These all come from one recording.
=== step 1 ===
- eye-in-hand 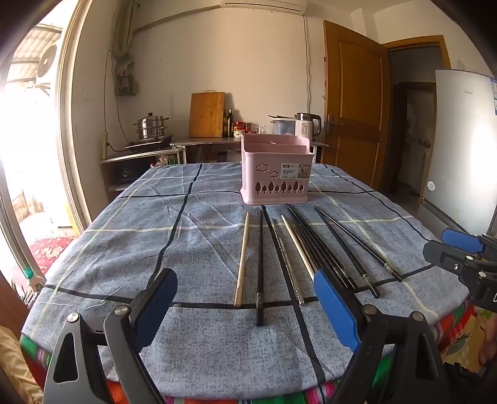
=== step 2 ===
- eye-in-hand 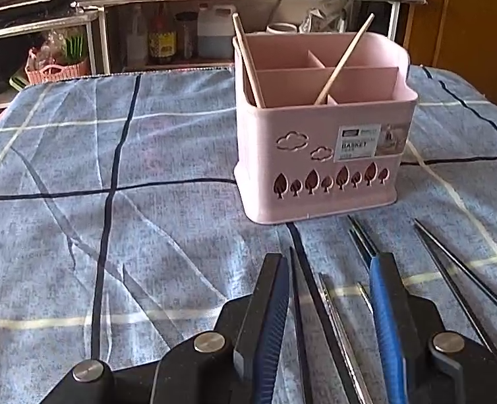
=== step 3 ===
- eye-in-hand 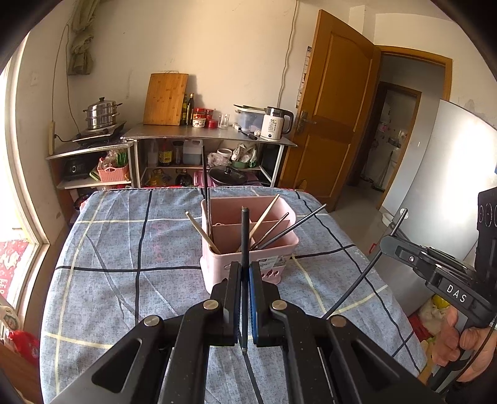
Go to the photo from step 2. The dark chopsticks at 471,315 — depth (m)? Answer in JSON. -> {"estimate_m": 0.259}
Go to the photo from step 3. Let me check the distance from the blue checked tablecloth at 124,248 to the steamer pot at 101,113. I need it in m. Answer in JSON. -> {"estimate_m": 1.156}
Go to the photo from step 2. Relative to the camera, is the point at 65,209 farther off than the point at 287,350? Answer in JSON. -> {"estimate": true}
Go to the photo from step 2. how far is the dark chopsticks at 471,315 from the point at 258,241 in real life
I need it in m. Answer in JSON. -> {"estimate_m": 0.177}
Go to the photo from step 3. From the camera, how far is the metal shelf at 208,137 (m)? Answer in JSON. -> {"estimate_m": 1.109}
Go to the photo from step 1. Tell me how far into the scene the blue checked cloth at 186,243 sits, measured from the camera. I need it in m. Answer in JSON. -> {"estimate_m": 0.274}
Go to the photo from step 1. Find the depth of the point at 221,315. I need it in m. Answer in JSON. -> {"estimate_m": 0.170}
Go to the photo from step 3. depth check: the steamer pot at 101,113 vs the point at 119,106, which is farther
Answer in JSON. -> {"estimate": "point at 119,106"}
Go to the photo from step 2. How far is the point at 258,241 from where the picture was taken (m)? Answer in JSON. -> {"estimate_m": 0.330}
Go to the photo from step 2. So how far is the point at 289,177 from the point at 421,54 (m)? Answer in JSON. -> {"estimate_m": 1.411}
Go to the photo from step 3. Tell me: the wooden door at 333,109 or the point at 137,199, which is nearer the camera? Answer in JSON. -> {"estimate": "point at 137,199"}
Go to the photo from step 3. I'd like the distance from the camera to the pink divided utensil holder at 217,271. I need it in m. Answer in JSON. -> {"estimate_m": 0.277}
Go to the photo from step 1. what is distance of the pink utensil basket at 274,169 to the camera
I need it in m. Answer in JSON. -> {"estimate_m": 0.372}
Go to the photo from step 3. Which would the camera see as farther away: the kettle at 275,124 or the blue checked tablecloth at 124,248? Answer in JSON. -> {"estimate": "kettle"}
